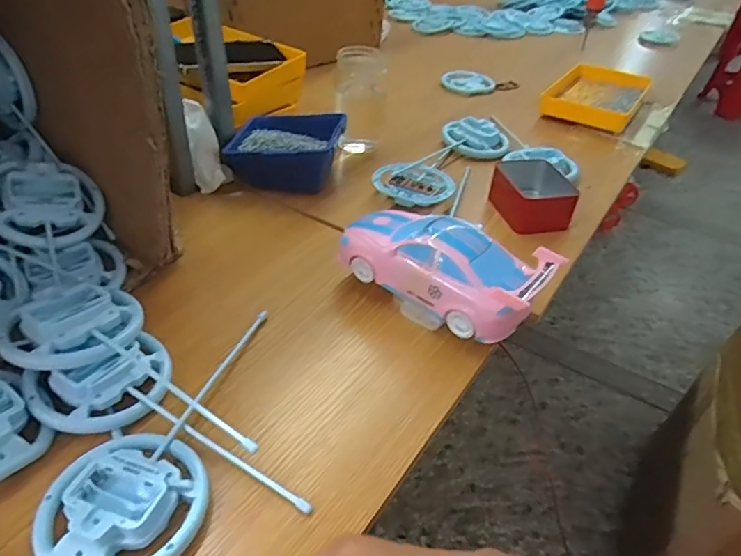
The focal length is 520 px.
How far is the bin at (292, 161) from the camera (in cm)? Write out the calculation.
Edges: (221, 152), (335, 152)
Physical span ≈ 14.8 cm
Apparent span = 335 - 221 = 114 px
Depth = focal length * physical span / apparent span = 520 * 14.8 / 114 = 67.5 cm
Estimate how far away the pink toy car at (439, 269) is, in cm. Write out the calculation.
Edges: (340, 238), (532, 304)
Physical span ≈ 19.0 cm
Apparent span = sqrt((532 - 340)^2 + (304 - 238)^2) = 203 px
Depth = focal length * physical span / apparent span = 520 * 19.0 / 203 = 48.7 cm
